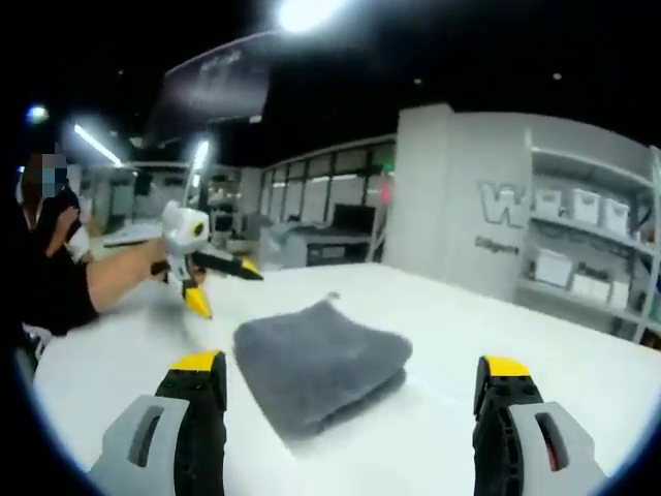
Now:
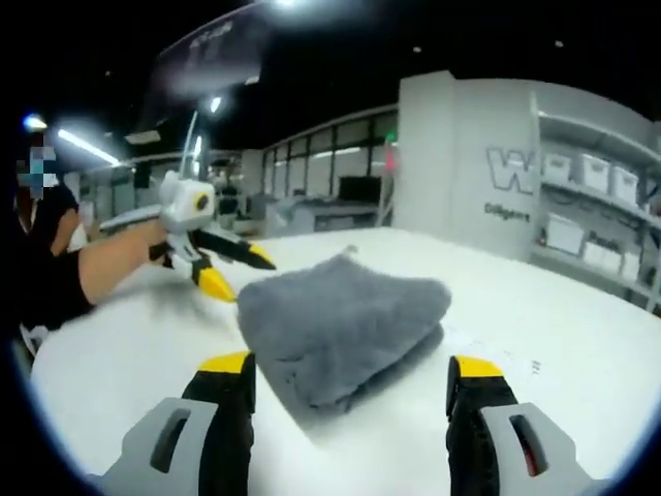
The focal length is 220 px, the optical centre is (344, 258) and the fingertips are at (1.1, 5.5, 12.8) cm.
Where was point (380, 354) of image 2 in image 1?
[347, 392]
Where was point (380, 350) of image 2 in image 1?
[347, 389]
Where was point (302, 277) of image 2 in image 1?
[289, 321]
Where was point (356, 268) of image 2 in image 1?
[337, 316]
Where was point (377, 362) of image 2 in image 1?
[344, 398]
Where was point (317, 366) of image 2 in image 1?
[296, 396]
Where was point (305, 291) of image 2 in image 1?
[290, 334]
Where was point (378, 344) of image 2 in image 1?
[346, 384]
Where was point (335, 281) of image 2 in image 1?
[317, 327]
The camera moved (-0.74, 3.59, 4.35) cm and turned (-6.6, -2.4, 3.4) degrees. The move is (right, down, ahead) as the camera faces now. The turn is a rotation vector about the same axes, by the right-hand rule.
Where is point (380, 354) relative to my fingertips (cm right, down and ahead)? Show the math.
Same point in image 1: (347, 392)
Lens distortion: too large to triangulate
Depth by eye ≈ 15.0 cm
Right of the camera ≈ 2.7 cm
Down from the camera ≈ 7.1 cm
Offset = (right, down, depth) − fingertips = (2.7, 7.1, 15.0) − (1.1, 5.5, 12.8) = (1.6, 1.6, 2.2) cm
Between the fingers? no
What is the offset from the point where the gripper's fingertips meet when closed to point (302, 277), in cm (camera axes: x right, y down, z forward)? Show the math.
Same point in image 1: (289, 321)
Lens distortion: too large to triangulate
Depth by eye ≈ 25.2 cm
Right of the camera = (x − centre x) × depth / focal length = (302 − 344) × 25.2 / 220 = -4.8 cm
Down from the camera = (y − centre y) × depth / focal length = (277 − 258) × 25.2 / 220 = 2.2 cm
Offset = (right, down, depth) − fingertips = (-4.8, 2.2, 25.2) − (1.1, 5.5, 12.8) = (-5.9, -3.3, 12.4) cm
Between the fingers? no
